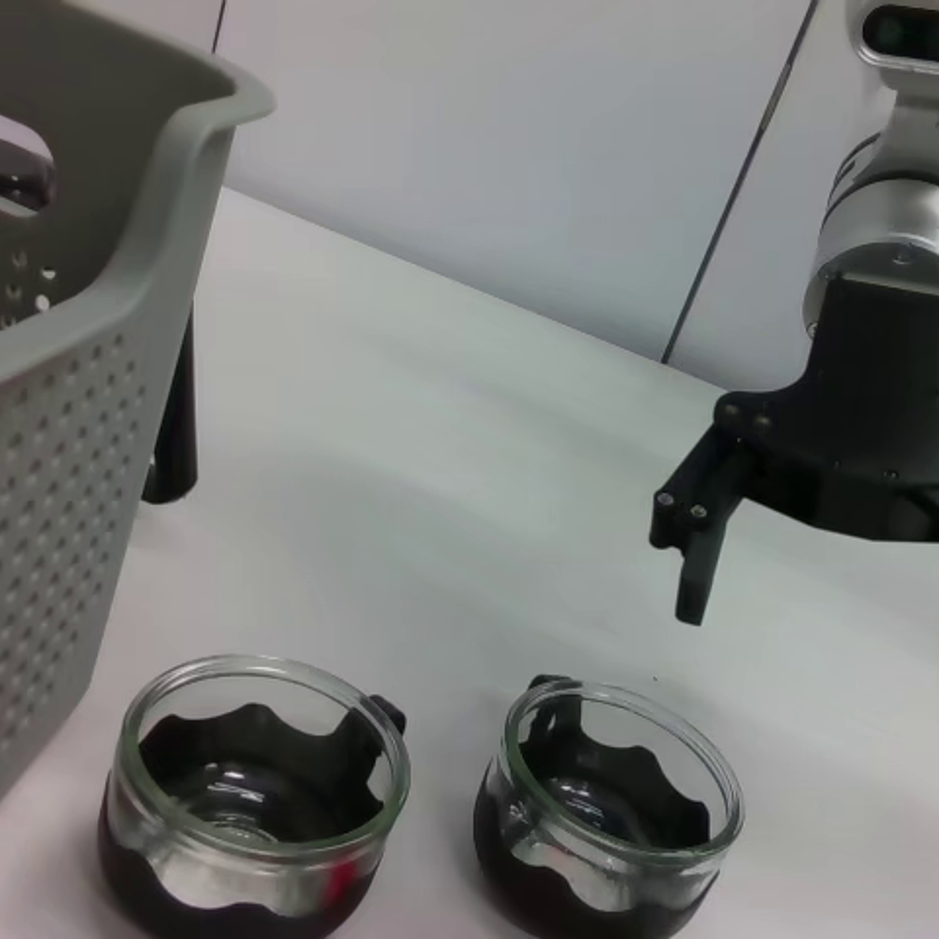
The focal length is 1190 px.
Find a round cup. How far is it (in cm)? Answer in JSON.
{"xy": [261, 781], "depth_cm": 33.6}
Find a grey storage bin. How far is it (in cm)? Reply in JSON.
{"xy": [44, 321], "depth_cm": 22.7}
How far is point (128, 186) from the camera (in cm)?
32.3
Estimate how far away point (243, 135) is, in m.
0.879
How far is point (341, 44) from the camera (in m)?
0.838
